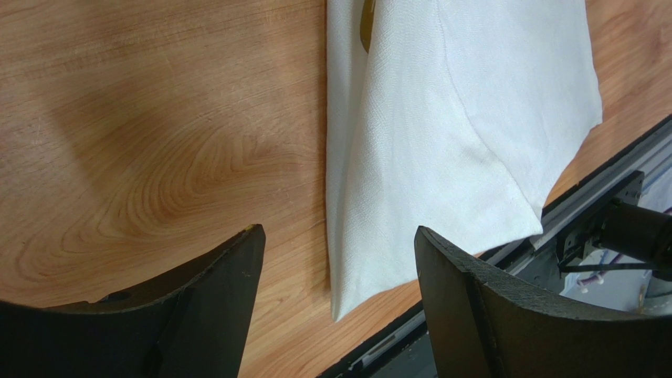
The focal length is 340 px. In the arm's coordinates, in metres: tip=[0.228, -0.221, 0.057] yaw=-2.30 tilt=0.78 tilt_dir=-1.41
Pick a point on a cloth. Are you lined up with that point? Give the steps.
Cloth: at (465, 105)
Where the gripper would land if lowered straight down: (290, 202)
Gap right in the picture ≈ 0.136 m
Gap up in the picture ≈ 0.050 m
Picture right, in the arm's axes = (cos(yaw), sin(yaw)) = (cos(-2.30), sin(-2.30)) = (-0.666, -0.746)
Picture up, in the arm's axes = (-sin(yaw), cos(yaw)) = (0.746, -0.666)
Move = gap right × picture right + gap up × picture up = 0.136 × (-0.666, -0.746) + 0.050 × (0.746, -0.666) = (-0.053, -0.135) m
Target = tip + move = (0.228, -0.221) + (-0.053, -0.135) = (0.175, -0.356) m
Length of the move = √((-0.053)² + (-0.135)²) = 0.145 m
Lined up (within 0.02 m)? 0.145 ≥ 0.02, so no
